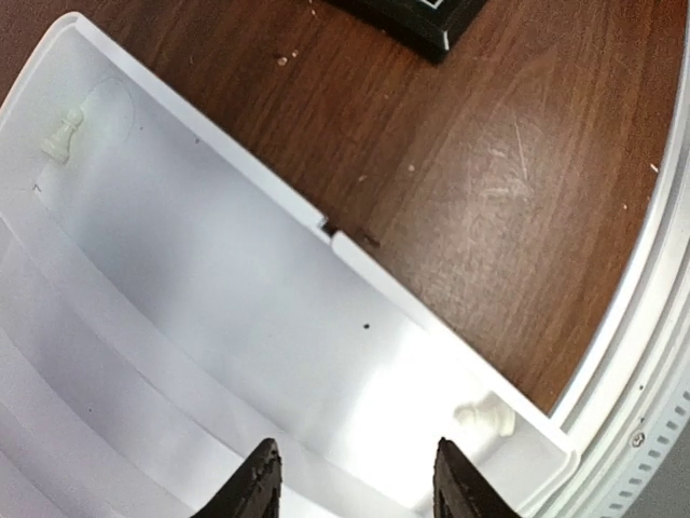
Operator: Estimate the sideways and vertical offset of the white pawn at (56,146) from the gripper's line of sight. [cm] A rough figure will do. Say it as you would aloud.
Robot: Left by thirteen centimetres, up by nine centimetres.
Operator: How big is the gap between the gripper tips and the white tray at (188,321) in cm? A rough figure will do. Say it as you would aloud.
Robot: Nine centimetres.
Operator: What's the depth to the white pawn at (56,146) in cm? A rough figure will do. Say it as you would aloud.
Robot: Twelve centimetres.
